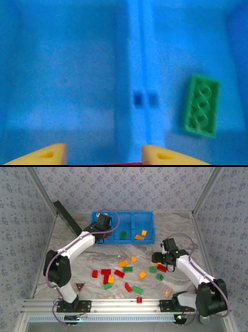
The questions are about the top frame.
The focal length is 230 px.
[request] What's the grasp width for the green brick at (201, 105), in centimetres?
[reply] 3.4 cm
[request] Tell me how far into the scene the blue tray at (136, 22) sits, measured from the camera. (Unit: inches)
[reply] 7.0 in
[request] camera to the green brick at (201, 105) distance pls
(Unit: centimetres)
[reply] 25.0 cm
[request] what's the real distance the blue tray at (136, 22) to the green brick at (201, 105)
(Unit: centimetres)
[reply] 13.4 cm
